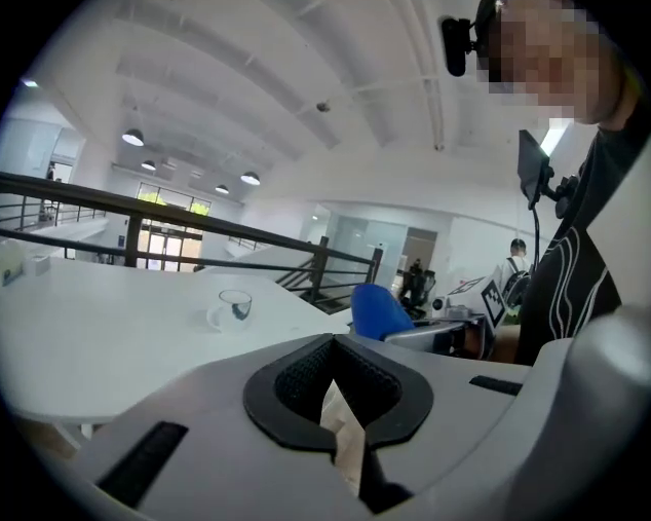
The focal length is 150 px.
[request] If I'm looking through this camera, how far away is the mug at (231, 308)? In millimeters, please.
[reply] About 334mm.
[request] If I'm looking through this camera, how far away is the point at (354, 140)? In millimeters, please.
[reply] About 3397mm.
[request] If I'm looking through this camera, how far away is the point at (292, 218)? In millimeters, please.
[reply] About 4746mm.
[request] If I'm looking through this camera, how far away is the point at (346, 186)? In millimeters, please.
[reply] About 3593mm.
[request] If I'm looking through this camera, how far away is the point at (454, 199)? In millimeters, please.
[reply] About 2256mm.
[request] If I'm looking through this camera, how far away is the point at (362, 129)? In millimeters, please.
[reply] About 2948mm.
